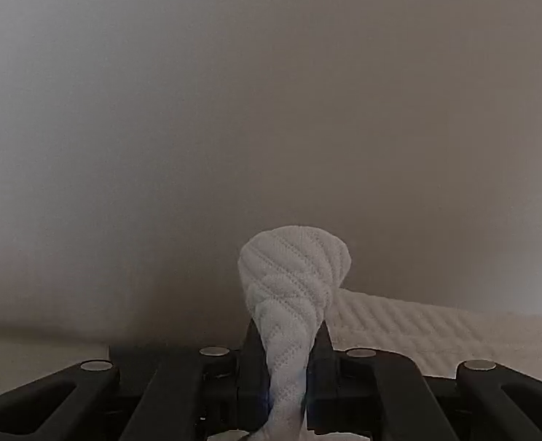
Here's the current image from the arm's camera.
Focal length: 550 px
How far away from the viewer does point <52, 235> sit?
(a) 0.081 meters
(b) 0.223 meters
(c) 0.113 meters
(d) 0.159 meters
(d) 0.159 meters

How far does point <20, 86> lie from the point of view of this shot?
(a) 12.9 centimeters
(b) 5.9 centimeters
(a) 12.9 centimeters

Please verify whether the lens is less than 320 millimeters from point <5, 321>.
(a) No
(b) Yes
(b) Yes

